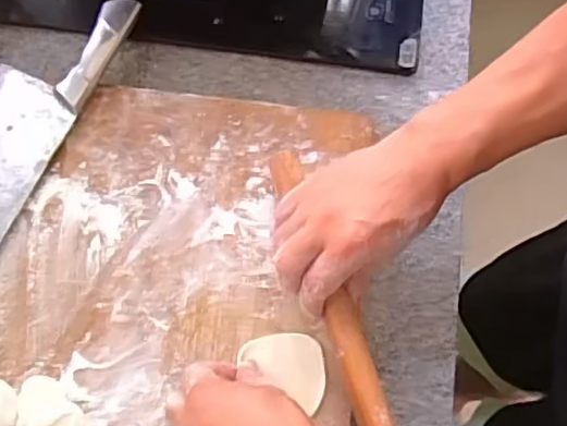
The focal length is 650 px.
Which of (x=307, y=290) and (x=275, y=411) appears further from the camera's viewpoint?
(x=307, y=290)

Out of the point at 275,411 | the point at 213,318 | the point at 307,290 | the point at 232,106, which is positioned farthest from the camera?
the point at 232,106

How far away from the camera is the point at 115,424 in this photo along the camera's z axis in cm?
49.3

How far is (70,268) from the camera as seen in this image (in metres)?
0.525

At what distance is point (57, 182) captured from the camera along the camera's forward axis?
546mm

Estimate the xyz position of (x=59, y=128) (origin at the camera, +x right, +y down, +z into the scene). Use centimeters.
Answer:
(-19.4, -7.3, 55.1)

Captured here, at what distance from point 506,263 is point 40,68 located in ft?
1.818

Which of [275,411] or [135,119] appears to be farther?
[135,119]

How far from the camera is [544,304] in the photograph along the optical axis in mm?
616

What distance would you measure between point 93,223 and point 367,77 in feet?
0.936

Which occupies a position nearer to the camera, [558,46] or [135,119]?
[558,46]

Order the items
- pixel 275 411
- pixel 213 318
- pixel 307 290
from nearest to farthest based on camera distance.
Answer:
1. pixel 275 411
2. pixel 307 290
3. pixel 213 318

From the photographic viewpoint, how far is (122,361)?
50.9 cm

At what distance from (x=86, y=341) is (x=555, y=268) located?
0.433 metres

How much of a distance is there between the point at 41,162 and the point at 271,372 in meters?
0.261

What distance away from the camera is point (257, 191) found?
0.558m

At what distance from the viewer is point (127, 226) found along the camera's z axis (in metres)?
0.540

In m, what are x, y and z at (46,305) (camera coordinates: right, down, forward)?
(-0.195, 0.076, 0.516)

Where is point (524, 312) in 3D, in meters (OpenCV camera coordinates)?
(0.231, 0.097, 0.649)

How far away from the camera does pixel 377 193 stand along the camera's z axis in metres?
0.463

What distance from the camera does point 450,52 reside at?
2.087ft

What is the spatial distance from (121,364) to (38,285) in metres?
0.095

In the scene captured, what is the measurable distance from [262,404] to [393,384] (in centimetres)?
16.3
